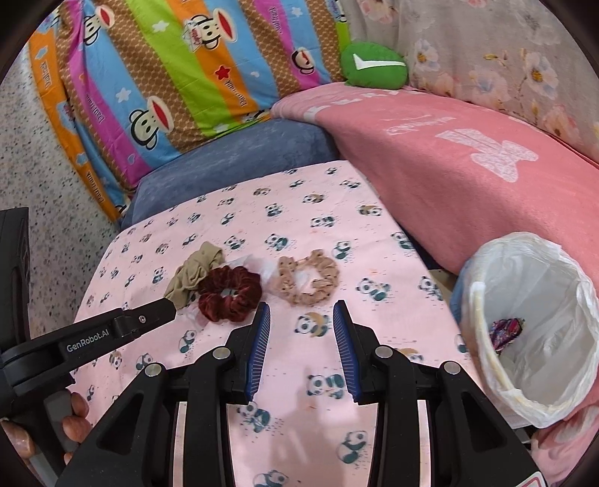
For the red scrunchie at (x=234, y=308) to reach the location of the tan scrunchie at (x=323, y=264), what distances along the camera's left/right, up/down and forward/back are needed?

0.099 meters to the right, 0.047 meters up and 0.025 meters forward

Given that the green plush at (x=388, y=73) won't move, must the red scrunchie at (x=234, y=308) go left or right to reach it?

Right

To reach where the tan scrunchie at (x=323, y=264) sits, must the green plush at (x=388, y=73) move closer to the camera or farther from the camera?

Closer

